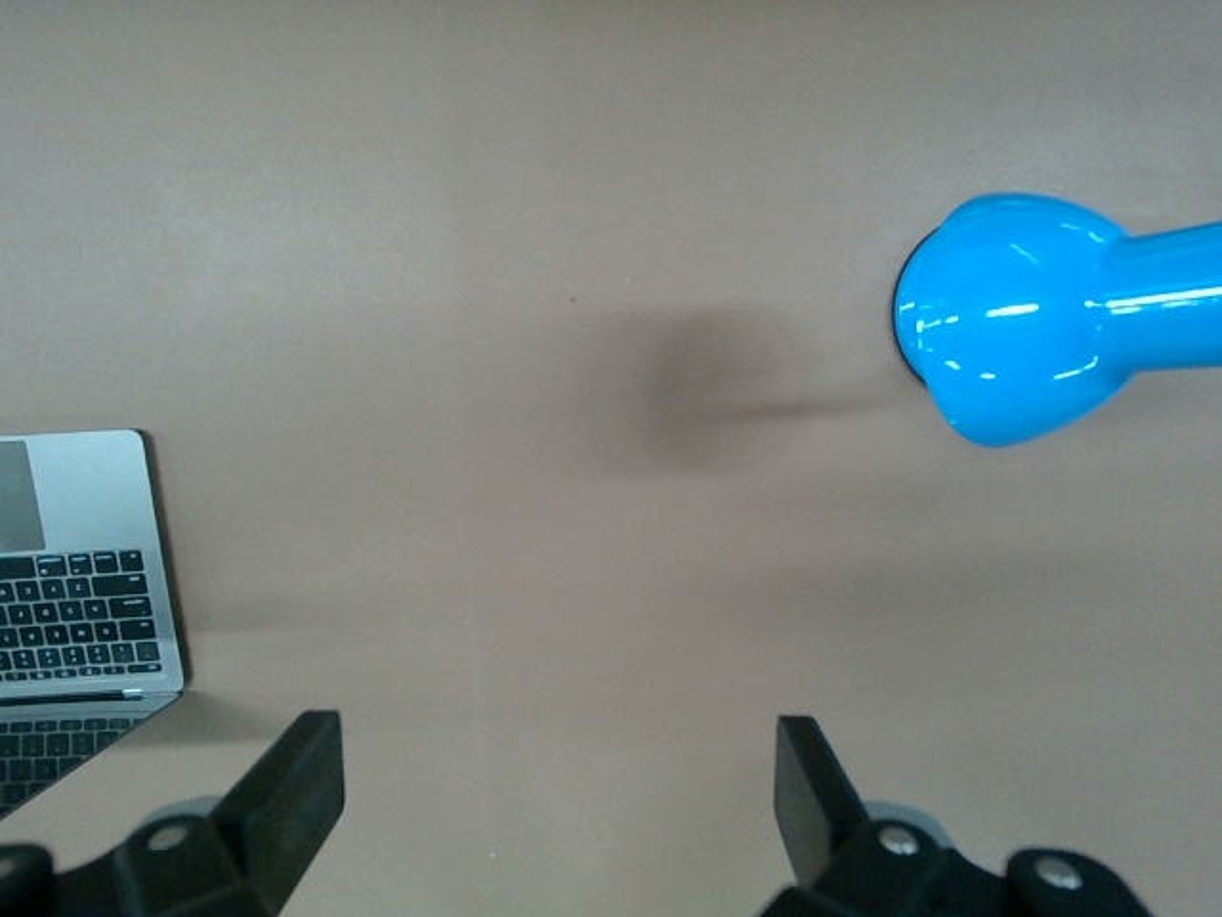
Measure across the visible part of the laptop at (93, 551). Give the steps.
True size ≈ 22.9 cm
Endpoints: (93, 432), (93, 755)
Size in pixels = 755 − 432 = 323 px
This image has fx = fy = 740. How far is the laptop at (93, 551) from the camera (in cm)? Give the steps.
Depth = focal length × true size / size in pixels = 740 × 22.9 / 323 = 52.5 cm
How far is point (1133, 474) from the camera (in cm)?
58.3
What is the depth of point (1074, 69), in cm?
52.9
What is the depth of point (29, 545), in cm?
55.5
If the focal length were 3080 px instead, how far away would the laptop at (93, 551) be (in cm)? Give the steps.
Depth = focal length × true size / size in pixels = 3080 × 22.9 / 323 = 218.4 cm
